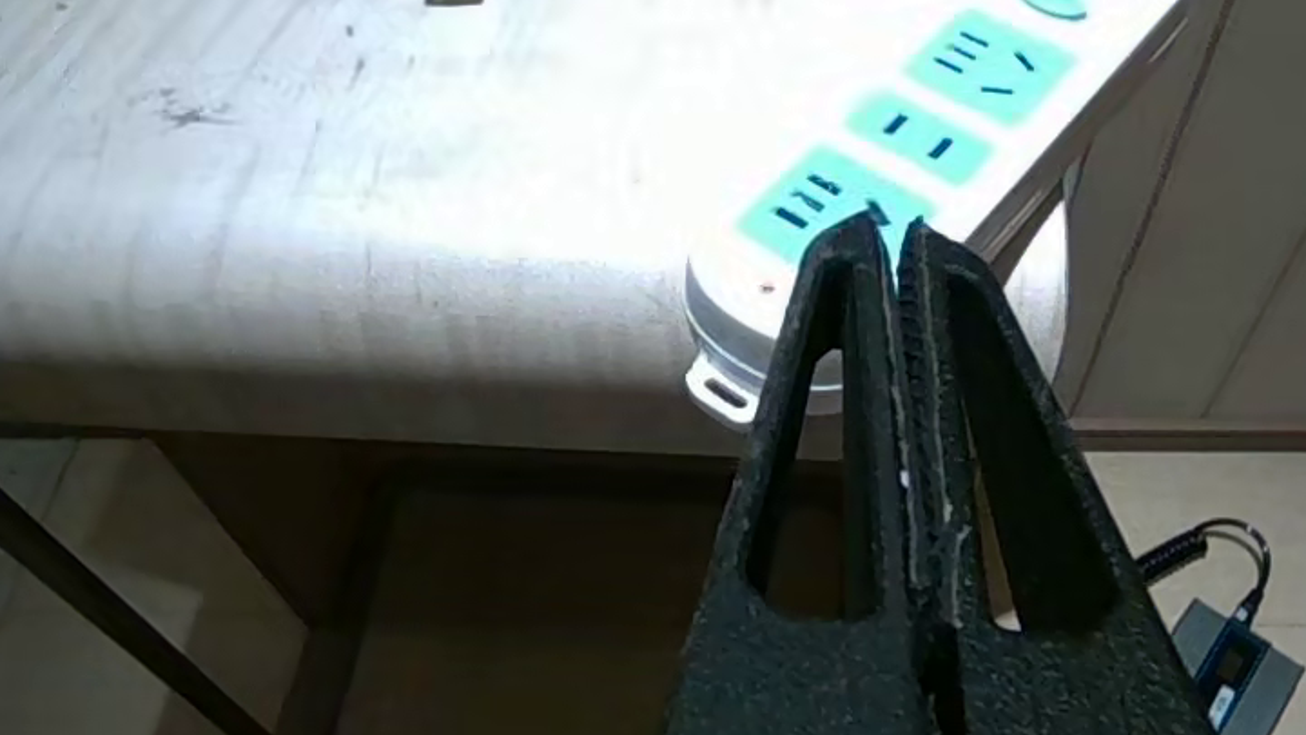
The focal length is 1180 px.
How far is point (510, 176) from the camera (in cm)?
30.9
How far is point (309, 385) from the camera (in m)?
0.310
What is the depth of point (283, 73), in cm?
33.1
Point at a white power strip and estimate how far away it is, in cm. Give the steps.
Position in the image: (953, 144)
Opposite edges: (851, 101), (998, 248)
Apparent span = sqrt((998 - 851)**2 + (248 - 101)**2) = 208 px
Actual span ~ 4.8 cm
Distance = focal length * actual span / apparent span = 1180 * 4.8 / 208 = 27.2 cm
